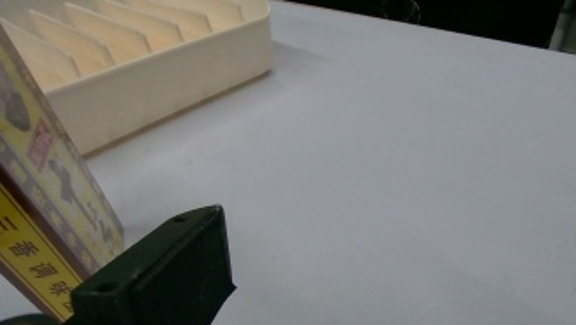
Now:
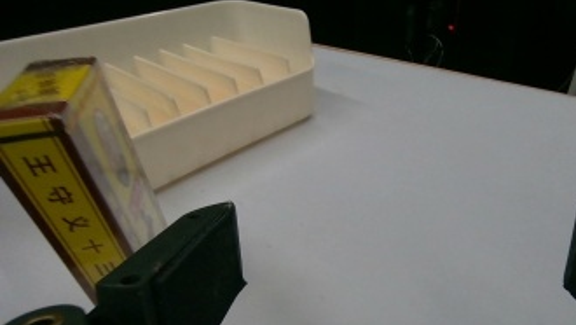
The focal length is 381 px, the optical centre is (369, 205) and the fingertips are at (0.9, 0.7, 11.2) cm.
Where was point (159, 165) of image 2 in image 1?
[94, 122]
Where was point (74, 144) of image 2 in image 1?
out of view
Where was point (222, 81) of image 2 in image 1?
[164, 28]
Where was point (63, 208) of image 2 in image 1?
out of view
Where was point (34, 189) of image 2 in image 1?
out of view
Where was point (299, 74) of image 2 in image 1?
[253, 22]
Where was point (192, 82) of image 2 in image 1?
[129, 29]
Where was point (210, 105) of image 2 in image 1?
[150, 54]
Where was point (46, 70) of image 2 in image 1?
out of view
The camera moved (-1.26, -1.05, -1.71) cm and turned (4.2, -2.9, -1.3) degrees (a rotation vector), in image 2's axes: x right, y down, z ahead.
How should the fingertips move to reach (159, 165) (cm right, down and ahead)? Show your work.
In image 1: (94, 122)
Lens distortion: small
Corrected for the turn = (94, 122) rotated by (-4.2, 2.9, 1.3) degrees = (127, 147)
Parallax in x = 127 - 159 = -32 px
Pixels from centre = 127 - 369 = -242 px
Depth = (focal length × move right - pixels from centre × move ahead) / parallax = (381 × (-1.26) - (-242) × (-1.71)) / (-32) = (-480.06 - 413.82) / (-32) = -893.88 / (-32) = 27.9 cm
Right of the camera = (x - centre x) × depth / focal length = (159 - 369) × 27.9 / 381 = -15.4 cm
Down from the camera = (y - centre y) × depth / focal length = (165 - 205) × 27.9 / 381 = -2.9 cm
Offset = (right, down, depth) - fingertips = (-15.4, -2.9, 27.9) - (0.9, 0.7, 11.2) = (-16.3, -3.6, 16.7) cm
Between the fingers? no
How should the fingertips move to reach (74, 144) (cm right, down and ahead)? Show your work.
In image 1: out of view, so can't triangulate
Depth ≈ 11.6 cm
Right of the camera = (x - centre x) × depth / focal length = (74 - 369) × 11.6 / 381 = -9.0 cm
Down from the camera = (y - centre y) × depth / focal length = (144 - 205) × 11.6 / 381 = -1.9 cm
Offset = (right, down, depth) - fingertips = (-9.0, -1.9, 11.6) - (0.9, 0.7, 11.2) = (-9.9, -2.6, 0.4) cm
Between the fingers? no
